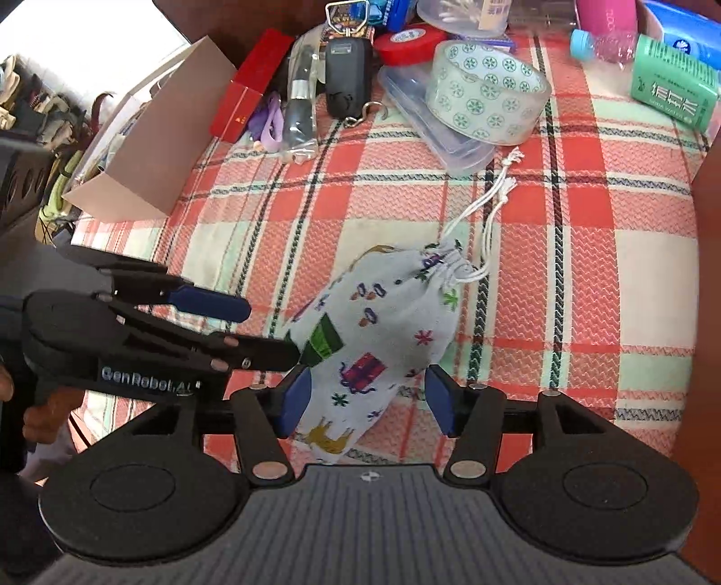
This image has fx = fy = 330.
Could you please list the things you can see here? Drawstring pouch, patterned tape roll, bottles, plastic case, red box, cardboard box, plaid cloth, black gripper.
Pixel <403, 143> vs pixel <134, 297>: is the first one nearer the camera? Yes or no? no
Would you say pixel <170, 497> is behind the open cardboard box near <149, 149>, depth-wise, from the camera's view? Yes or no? no
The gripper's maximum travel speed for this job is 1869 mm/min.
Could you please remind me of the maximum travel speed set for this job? The maximum travel speed is 1869 mm/min.
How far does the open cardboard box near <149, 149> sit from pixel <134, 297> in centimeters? About 28.4 cm.
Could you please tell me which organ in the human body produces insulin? The pancreas.
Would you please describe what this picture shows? Black gripper jaws with blue tips are positioned around a patterned drawstring pouch on a red and white plaid cloth, with tape, bottles and other small items nearby.
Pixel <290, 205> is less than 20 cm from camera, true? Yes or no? no
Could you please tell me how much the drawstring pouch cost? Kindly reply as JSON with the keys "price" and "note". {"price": null, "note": "The price can't be told from the photo."}
